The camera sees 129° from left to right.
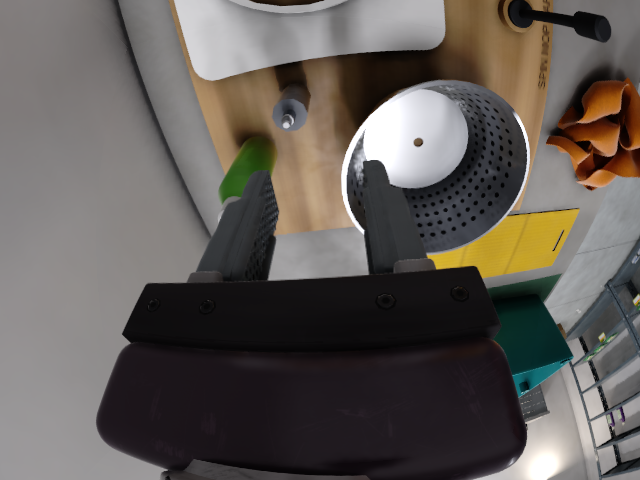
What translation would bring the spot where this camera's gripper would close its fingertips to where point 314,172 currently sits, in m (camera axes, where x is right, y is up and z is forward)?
(-0.005, 0.046, 0.156)

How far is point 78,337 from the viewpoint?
15.0cm

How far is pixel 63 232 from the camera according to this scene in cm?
14.9

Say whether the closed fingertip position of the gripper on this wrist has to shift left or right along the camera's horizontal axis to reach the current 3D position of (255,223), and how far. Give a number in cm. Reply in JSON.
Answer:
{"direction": "left", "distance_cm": 2.5}

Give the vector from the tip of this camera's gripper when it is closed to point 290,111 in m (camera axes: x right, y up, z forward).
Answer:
(-0.021, 0.068, 0.047)

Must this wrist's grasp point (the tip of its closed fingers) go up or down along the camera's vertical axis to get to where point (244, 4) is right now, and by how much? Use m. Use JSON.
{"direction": "up", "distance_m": 0.150}

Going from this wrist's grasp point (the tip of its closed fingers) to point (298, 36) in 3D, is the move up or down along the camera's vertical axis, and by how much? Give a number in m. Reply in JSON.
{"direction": "up", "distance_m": 0.140}

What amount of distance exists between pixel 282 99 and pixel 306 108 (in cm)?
2.0

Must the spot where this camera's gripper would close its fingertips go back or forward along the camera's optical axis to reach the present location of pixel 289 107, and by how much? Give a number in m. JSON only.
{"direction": "forward", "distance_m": 0.049}

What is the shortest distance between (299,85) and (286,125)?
0.247 ft

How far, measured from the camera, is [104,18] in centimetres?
15.9

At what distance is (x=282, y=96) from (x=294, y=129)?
0.031m

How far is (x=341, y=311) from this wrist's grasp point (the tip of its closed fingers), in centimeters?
10.0

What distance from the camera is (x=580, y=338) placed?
2572mm

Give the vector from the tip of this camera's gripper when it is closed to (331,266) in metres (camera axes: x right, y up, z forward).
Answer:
(0.018, -0.068, 0.275)

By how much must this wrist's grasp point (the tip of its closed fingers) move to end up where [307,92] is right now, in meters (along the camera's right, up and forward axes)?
(-0.011, 0.105, 0.083)

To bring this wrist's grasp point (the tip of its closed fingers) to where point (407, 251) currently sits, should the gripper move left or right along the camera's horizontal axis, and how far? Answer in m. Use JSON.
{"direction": "right", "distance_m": 0.028}

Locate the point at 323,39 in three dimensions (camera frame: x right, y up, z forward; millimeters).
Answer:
(3, 166, 196)

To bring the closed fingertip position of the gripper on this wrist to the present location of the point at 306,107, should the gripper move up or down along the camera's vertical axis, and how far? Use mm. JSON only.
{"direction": "up", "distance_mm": 76}

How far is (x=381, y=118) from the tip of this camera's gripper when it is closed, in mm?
153
